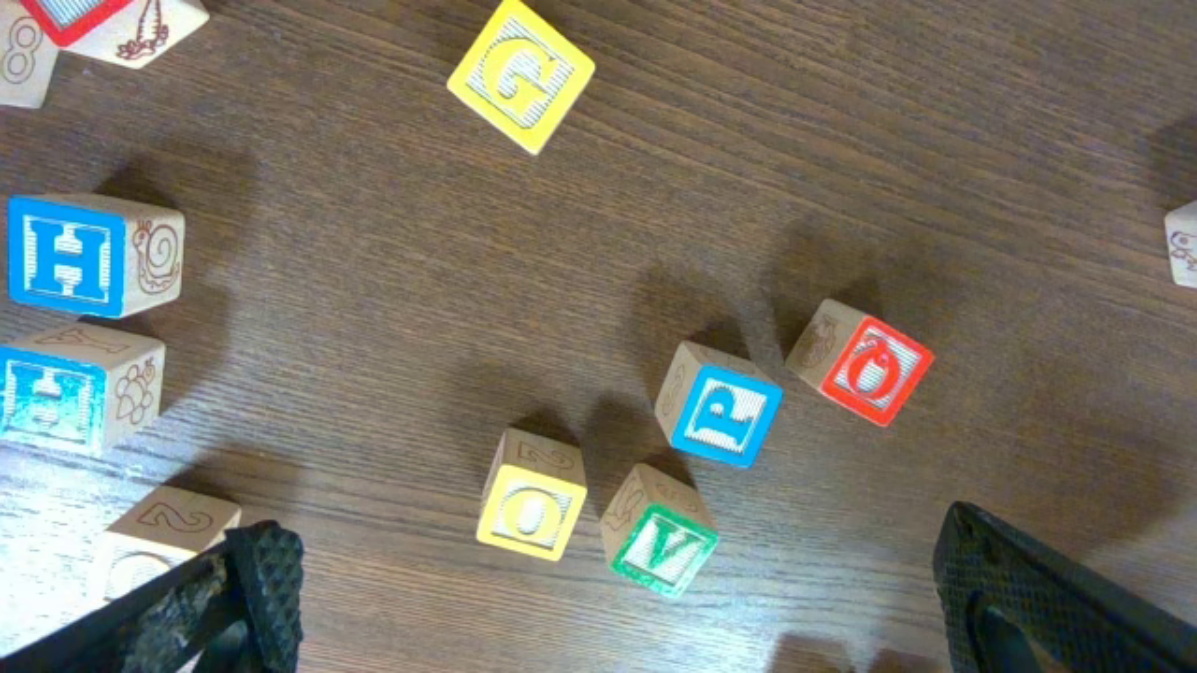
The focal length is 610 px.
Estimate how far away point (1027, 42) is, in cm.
20.8
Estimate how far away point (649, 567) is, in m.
0.213
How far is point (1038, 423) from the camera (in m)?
0.248
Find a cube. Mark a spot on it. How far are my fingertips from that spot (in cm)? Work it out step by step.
Where the fingertips would meet: pixel (592, 553), depth ≈ 9.5 cm
Cube: pixel (520, 75), depth ≈ 16.8 cm
Forward = object depth - fingertip depth = 16.8 - 9.5 = 7.3 cm
Right of the fingertips ≈ -2.1 cm
Down from the fingertips ≈ -10.6 cm
Total distance = √(forward² + right² + down²) = √(7.3² + (-2.1)² + (-10.6)²) = 13.0 cm
